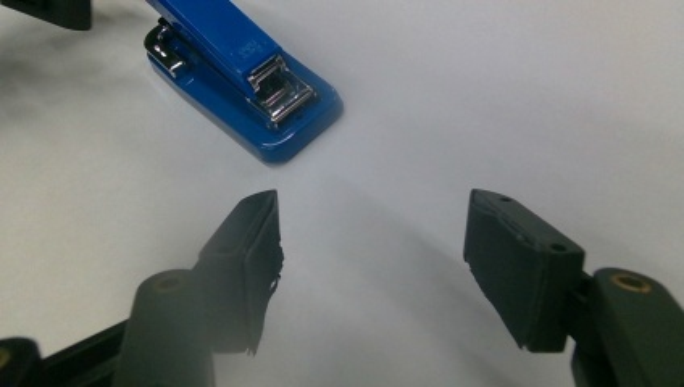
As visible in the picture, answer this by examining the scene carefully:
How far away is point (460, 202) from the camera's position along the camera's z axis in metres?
0.140

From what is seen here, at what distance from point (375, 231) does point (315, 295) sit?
3.4 centimetres

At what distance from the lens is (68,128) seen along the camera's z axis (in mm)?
202

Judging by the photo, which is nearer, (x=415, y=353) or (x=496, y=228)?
(x=496, y=228)

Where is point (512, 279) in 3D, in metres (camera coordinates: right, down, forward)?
(0.038, 0.019, 0.078)

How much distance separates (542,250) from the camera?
0.069 meters

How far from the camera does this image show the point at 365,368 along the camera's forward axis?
4.58 inches

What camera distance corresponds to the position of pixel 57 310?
0.145m

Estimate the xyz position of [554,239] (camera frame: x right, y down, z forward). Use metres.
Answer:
(0.044, 0.010, 0.072)

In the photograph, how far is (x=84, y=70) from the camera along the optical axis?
0.750 ft

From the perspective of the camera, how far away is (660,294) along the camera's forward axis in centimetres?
6.0

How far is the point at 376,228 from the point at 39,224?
0.538 feet

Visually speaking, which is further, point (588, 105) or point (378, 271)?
point (588, 105)

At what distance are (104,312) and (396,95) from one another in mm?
160

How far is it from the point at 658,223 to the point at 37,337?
241mm

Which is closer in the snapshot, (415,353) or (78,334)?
(415,353)

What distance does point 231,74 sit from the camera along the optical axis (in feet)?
0.497

